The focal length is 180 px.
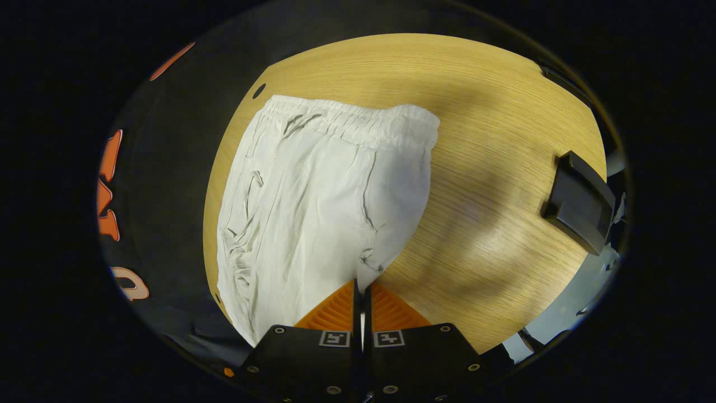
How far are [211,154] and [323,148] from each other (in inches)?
20.13

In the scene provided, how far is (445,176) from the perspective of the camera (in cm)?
11.1

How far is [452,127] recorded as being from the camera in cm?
10.9

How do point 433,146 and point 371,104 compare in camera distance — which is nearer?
point 433,146

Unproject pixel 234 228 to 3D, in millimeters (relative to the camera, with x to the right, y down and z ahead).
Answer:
(-224, 45, 261)

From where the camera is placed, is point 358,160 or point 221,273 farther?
point 221,273

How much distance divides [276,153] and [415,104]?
16.7 cm

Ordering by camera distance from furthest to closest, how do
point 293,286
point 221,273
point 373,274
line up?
point 221,273
point 293,286
point 373,274

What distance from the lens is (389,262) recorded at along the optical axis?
12.6 centimetres

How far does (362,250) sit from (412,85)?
0.17 meters

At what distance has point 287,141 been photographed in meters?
0.19

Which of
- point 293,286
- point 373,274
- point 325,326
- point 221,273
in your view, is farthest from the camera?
point 221,273

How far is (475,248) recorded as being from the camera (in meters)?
0.10

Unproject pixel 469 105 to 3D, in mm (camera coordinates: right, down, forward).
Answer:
(87, -91, 101)

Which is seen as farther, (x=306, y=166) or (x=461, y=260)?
(x=306, y=166)

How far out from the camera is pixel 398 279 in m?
0.12

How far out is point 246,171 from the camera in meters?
0.25

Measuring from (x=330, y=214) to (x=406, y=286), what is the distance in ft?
0.29

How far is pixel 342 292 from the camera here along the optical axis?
4.49 inches

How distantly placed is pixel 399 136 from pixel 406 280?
12.1 cm

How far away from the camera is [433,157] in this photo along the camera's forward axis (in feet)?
0.38

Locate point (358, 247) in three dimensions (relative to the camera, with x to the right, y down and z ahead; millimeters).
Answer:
(0, 36, 134)

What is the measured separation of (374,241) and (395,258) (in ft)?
0.07
